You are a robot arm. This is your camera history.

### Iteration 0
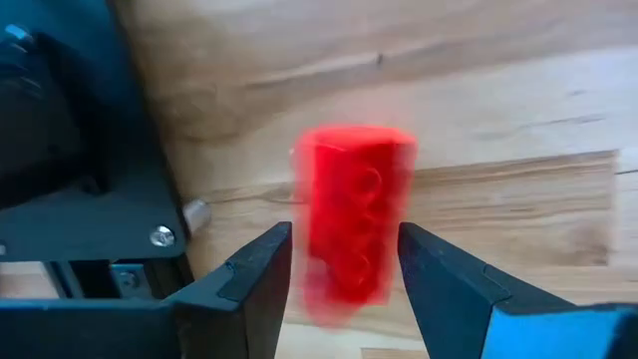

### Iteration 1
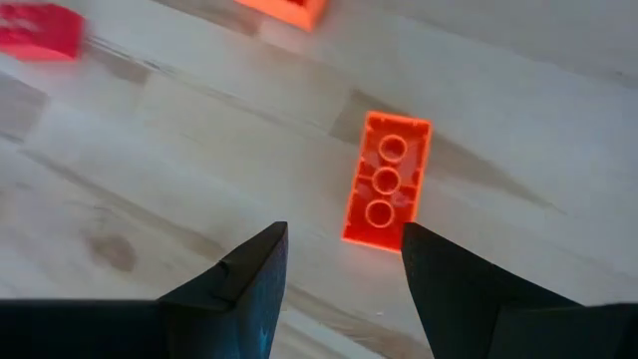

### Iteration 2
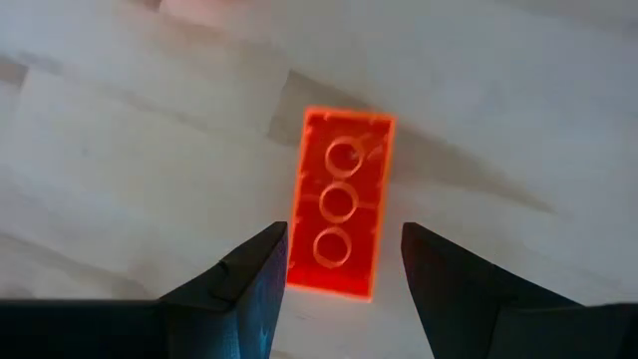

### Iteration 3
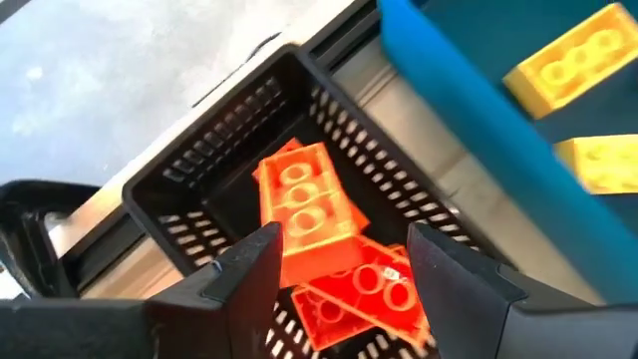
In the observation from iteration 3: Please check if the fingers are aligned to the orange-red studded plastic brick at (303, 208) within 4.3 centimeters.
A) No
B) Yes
B
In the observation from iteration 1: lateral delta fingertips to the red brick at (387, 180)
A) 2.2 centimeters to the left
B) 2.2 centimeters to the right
B
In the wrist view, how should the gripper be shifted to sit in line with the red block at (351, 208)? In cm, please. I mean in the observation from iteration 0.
0.1 centimeters to the right, 0.7 centimeters up.
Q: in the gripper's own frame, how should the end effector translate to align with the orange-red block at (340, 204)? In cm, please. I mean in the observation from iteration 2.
0.3 centimeters to the left, 0.8 centimeters up.
